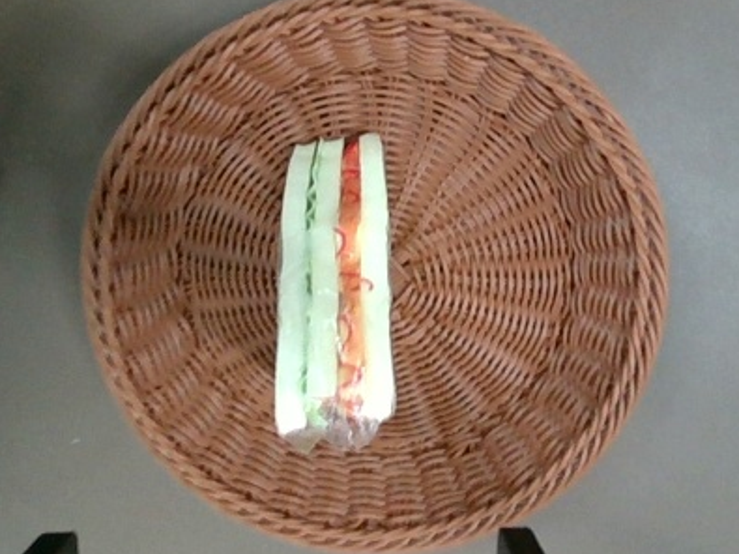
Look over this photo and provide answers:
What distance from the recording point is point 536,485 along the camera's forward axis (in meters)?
0.38

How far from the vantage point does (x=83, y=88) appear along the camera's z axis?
0.40 metres

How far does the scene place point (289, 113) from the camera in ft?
1.26

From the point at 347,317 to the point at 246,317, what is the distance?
113 mm

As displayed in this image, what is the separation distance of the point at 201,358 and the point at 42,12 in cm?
20.8

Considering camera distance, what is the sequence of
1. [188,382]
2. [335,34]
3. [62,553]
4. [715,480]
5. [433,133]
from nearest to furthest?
[62,553] → [335,34] → [433,133] → [188,382] → [715,480]

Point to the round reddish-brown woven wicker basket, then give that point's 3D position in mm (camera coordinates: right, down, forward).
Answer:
(536,266), at (92, -6, 396)

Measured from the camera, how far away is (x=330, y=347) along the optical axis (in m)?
0.31

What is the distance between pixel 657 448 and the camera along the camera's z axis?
0.44 meters

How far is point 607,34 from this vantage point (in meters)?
0.38

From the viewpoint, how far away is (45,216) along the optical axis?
1.380 ft

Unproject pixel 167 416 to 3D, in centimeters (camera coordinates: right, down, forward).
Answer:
(-10.9, 7.5, 39.7)

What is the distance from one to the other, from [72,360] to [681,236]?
14.36 inches

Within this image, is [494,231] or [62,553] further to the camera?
[494,231]

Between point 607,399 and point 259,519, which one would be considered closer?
point 607,399

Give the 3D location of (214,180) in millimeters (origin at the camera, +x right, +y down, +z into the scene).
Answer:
(-84, -52, 395)

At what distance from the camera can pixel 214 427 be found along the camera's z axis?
0.41 metres

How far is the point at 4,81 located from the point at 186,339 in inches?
6.87
